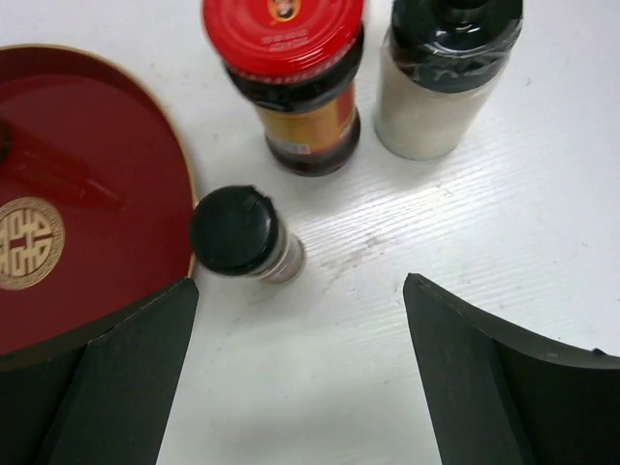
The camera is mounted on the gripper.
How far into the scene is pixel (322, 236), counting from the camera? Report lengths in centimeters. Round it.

27

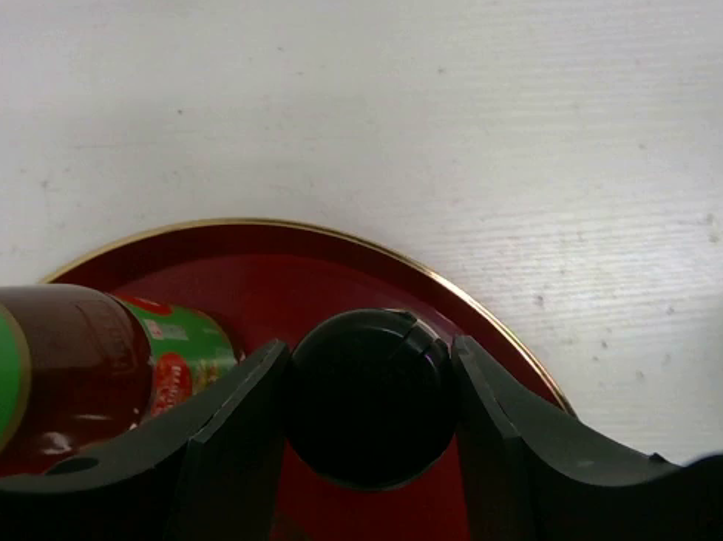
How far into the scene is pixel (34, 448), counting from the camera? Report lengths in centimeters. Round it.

13

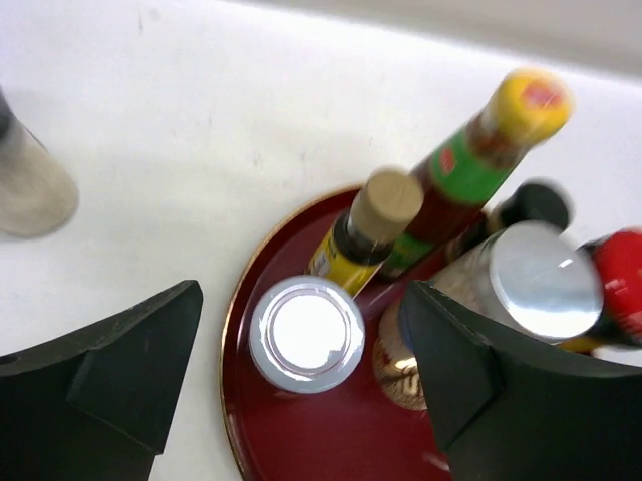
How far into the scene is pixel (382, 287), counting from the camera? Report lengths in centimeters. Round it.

33

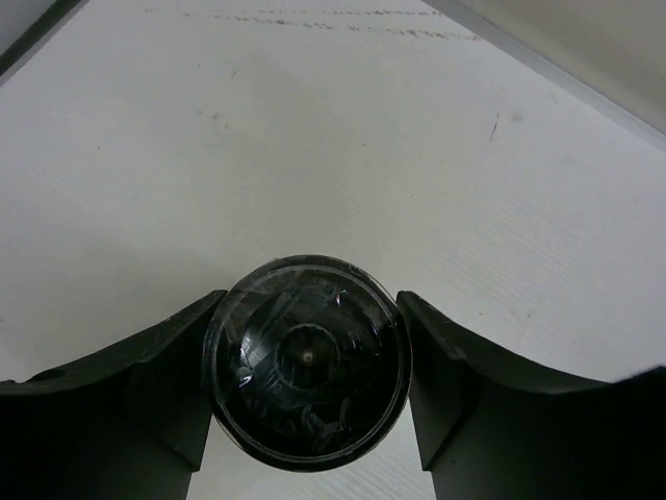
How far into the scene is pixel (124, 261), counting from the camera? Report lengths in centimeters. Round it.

25

